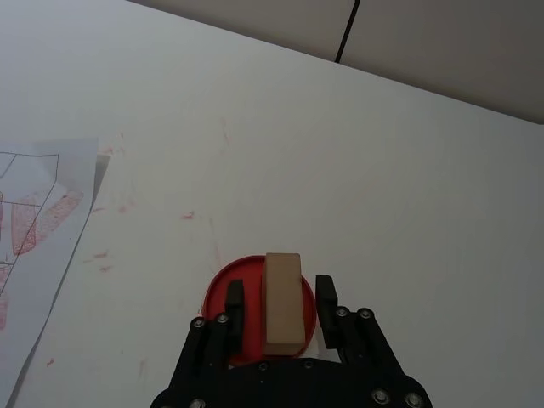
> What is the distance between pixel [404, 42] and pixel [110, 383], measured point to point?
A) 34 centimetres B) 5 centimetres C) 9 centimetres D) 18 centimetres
A
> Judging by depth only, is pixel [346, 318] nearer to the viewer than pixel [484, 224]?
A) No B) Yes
B
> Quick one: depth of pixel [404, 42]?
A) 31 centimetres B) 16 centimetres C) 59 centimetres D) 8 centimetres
A
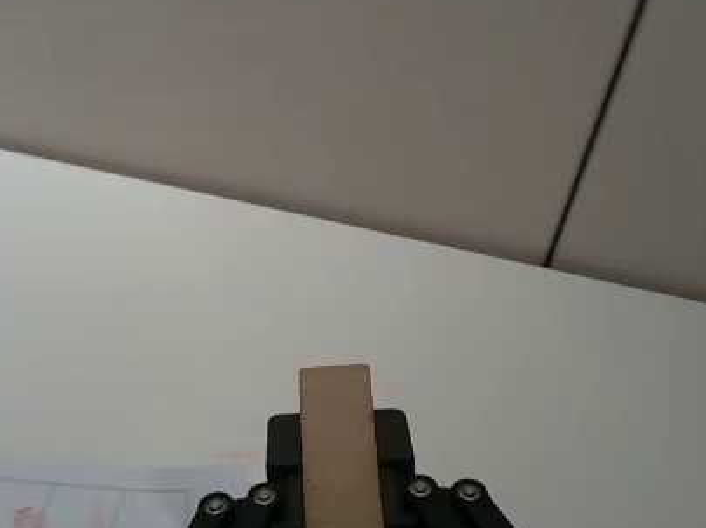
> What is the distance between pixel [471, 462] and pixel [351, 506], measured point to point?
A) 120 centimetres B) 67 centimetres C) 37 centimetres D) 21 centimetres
D
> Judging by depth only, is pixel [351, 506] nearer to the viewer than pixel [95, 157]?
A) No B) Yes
B
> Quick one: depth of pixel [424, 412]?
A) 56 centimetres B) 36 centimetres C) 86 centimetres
B
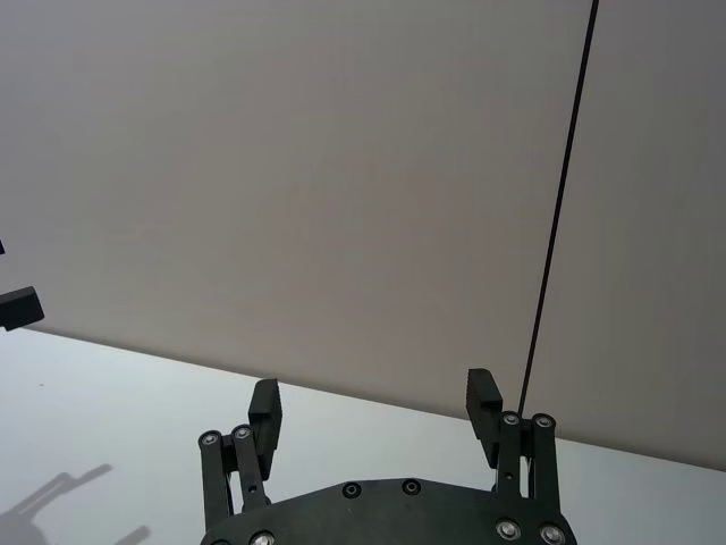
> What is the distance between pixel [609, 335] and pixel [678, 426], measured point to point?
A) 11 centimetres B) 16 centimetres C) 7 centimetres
A
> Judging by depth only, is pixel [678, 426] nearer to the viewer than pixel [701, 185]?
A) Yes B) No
B
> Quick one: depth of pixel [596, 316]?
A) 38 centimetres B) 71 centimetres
A
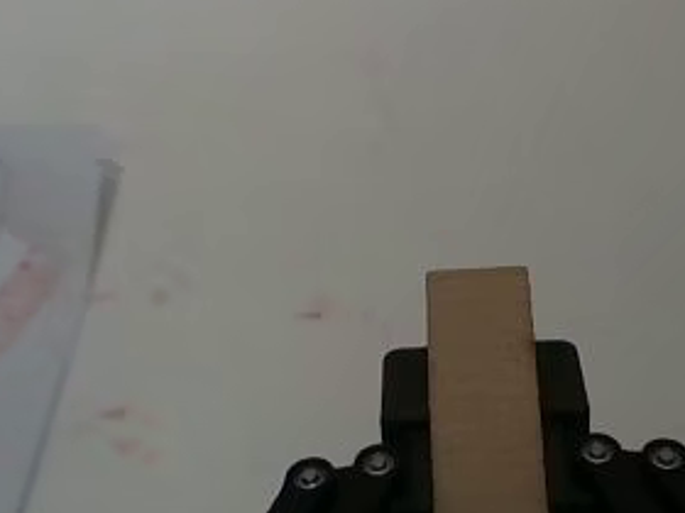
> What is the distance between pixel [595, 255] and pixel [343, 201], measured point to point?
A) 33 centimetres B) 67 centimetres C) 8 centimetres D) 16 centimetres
C
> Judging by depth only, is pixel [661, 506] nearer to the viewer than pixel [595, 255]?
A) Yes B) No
A
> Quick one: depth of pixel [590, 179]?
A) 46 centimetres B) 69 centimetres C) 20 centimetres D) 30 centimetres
D
